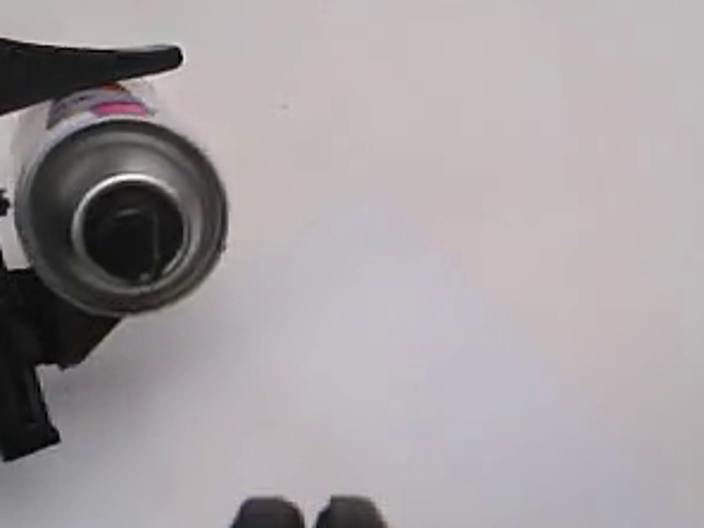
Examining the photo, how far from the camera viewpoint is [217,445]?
1.535ft

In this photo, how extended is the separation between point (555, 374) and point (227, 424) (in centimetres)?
13.3

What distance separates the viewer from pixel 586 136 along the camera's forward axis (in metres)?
0.542

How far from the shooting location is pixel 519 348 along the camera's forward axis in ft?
1.563

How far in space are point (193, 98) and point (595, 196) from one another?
0.209 m

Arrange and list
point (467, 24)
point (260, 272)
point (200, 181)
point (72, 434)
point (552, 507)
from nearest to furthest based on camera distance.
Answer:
point (200, 181) < point (552, 507) < point (72, 434) < point (260, 272) < point (467, 24)

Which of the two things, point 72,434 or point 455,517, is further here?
point 72,434

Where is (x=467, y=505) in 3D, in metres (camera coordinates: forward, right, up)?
(0.438, 0.043, -0.090)

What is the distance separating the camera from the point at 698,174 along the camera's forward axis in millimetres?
519

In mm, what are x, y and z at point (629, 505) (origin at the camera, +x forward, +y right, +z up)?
(429, 100, -88)

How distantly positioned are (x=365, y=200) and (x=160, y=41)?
0.168 m

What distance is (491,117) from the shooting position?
559 millimetres

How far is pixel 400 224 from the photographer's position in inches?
20.66

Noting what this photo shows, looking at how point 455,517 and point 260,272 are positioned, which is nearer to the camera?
point 455,517

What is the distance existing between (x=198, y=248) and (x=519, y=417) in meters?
0.172

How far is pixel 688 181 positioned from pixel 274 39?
225mm

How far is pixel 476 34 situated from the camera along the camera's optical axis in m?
0.594

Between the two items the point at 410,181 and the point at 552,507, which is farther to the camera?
the point at 410,181

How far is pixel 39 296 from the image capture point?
1.241ft

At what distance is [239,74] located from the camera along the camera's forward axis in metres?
0.603

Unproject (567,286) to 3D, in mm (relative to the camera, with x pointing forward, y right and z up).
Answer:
(493, 89, -10)

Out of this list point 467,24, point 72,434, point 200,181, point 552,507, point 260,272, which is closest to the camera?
point 200,181

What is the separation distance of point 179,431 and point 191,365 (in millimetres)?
32
